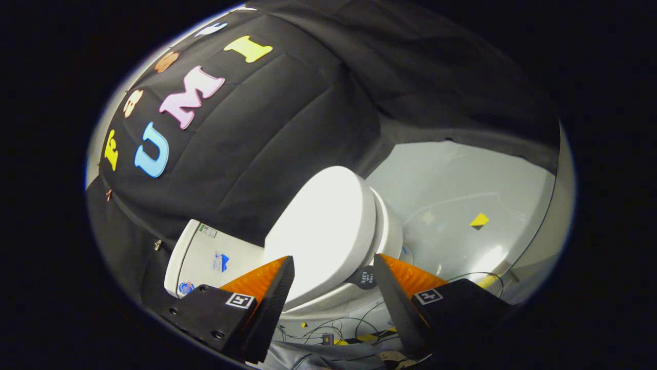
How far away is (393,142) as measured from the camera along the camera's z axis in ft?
3.01

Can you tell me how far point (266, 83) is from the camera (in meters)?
0.60

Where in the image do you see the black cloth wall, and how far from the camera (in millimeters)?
(288,102), 679 millimeters

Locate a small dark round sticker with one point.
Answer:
(363, 277)

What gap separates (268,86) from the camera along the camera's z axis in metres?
0.61

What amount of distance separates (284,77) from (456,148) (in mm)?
868

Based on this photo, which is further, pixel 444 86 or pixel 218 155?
pixel 218 155

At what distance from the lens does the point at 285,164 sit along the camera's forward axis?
32.31 inches

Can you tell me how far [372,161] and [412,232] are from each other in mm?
579

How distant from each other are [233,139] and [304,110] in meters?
0.38

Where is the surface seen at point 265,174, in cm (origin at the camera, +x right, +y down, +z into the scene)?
(-34.4, -10.2, 80.8)

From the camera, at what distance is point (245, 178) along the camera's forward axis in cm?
77.9

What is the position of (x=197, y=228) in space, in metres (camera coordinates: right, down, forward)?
(-0.423, 0.131, 0.387)

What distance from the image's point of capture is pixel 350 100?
77.0cm

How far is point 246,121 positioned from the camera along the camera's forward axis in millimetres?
655

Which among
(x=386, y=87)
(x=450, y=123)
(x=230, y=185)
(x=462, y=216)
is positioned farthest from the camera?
(x=230, y=185)

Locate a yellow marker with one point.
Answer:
[479, 219]

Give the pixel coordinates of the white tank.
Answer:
(205, 254)

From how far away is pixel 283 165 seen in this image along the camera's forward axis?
0.82 metres

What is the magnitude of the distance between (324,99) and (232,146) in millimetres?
523

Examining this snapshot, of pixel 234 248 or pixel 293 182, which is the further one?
pixel 293 182

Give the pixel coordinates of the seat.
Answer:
(388, 226)
